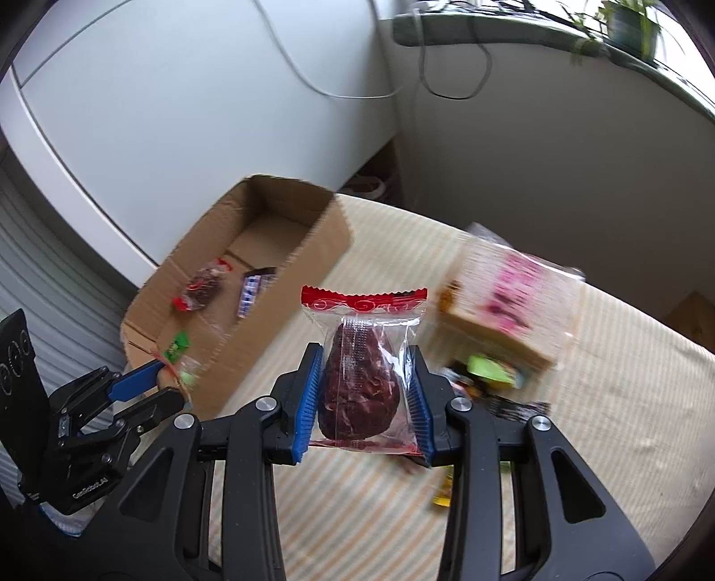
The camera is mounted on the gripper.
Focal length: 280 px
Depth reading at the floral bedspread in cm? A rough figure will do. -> no floral bedspread visible
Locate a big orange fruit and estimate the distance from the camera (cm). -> big orange fruit not visible
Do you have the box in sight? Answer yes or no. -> yes
